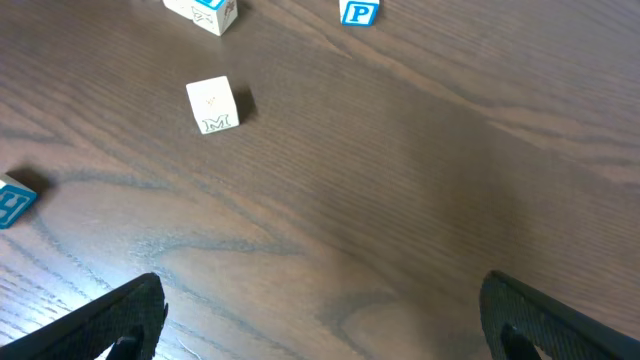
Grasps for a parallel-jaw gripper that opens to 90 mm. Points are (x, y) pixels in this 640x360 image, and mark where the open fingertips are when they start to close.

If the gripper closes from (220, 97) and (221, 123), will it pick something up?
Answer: No

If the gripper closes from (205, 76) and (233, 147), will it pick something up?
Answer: Yes

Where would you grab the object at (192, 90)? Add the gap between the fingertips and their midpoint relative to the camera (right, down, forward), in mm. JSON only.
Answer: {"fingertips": [[182, 119], [248, 104]], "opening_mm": 52, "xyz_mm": [-81, -53, 259]}

